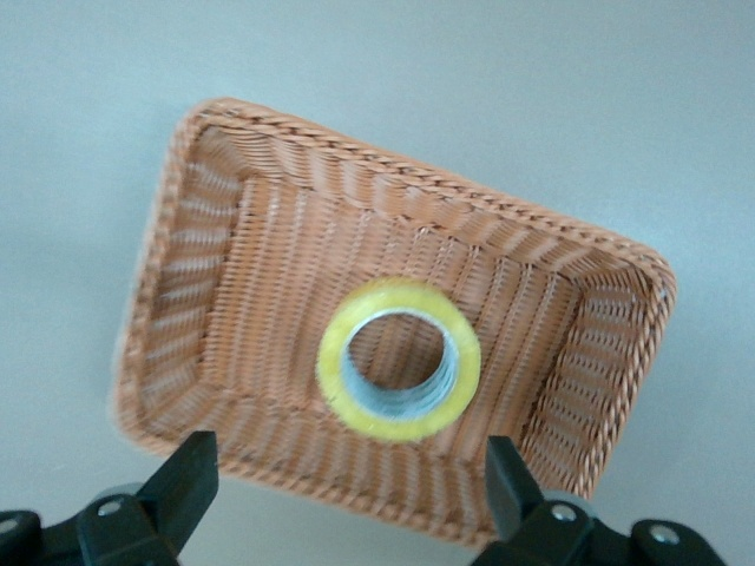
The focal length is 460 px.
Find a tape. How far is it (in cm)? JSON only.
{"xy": [400, 375], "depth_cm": 37.3}
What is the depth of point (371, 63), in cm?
33.3
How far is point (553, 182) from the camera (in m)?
0.35
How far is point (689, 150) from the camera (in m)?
0.35
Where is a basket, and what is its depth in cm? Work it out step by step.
Pixel: (389, 160)
Edge pixels: (144, 259), (628, 414)
Size in pixels = sqrt((628 - 144)^2 + (414 - 259)^2) = 508 px
Real size: about 34.4 cm
Depth = focal length * real size / size in pixels = 460 * 34.4 / 508 = 31.1 cm
